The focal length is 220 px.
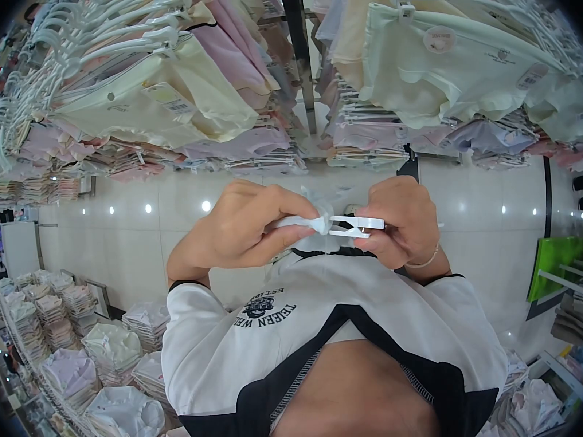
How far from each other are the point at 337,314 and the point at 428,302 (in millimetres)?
115

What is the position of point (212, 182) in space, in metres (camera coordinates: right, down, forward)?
(-0.557, -0.258, 1.508)

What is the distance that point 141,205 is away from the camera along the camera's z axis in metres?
1.410

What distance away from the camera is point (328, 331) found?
0.634 feet

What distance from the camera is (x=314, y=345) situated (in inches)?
7.18

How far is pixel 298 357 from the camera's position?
0.567ft

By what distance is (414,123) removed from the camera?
0.942 ft

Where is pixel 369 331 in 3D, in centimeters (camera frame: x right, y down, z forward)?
(7.3, 10.6, 18.3)

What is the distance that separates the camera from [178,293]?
253mm

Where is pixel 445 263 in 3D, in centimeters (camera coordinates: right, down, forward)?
(23.2, 6.7, 27.4)

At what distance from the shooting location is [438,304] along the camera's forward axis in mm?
209

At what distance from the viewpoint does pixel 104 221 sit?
1.518m

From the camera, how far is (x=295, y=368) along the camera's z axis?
0.532 feet
